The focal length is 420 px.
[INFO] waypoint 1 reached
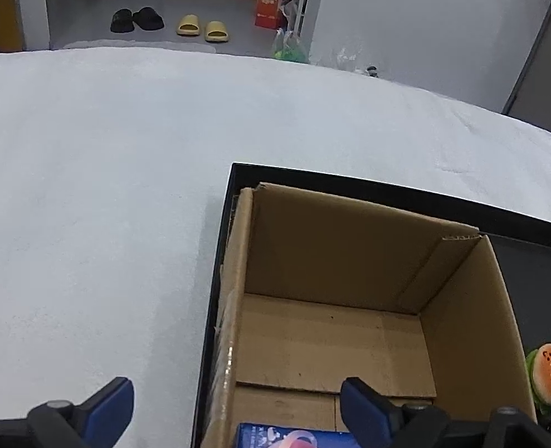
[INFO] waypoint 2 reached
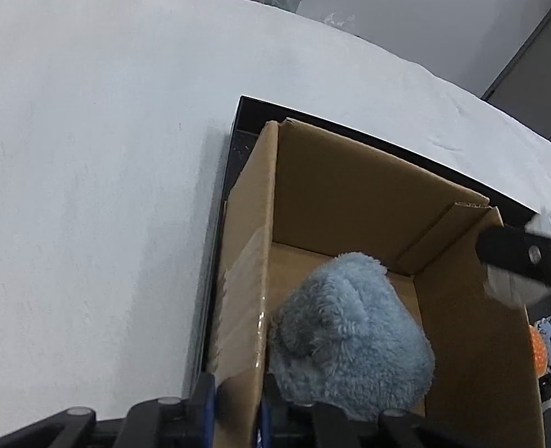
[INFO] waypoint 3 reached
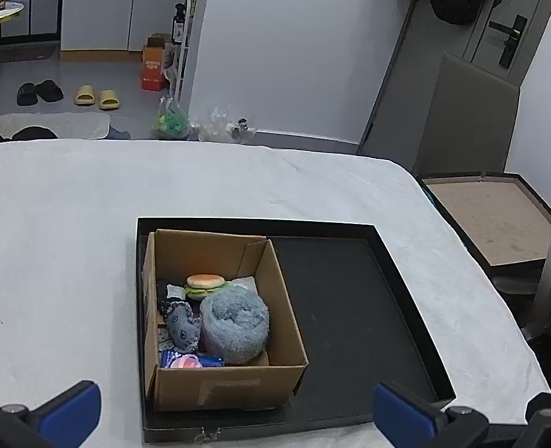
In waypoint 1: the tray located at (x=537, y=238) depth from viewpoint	15 in
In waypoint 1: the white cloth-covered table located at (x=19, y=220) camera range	12 in
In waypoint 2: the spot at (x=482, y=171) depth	19 in
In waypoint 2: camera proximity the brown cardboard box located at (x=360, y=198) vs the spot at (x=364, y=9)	the brown cardboard box located at (x=360, y=198)
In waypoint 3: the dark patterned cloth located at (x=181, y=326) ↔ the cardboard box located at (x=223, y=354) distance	2 in
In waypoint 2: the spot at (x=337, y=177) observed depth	8 in
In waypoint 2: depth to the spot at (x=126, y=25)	16 in
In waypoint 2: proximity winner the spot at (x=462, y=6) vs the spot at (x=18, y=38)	the spot at (x=18, y=38)
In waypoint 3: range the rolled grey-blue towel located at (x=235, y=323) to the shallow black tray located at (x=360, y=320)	9 in
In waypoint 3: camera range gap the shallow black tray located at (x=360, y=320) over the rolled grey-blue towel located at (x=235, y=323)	5 in
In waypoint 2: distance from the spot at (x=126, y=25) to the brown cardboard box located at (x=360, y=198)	13 in
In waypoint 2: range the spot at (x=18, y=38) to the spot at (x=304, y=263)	14 in
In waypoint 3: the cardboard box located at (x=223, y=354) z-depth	17 in
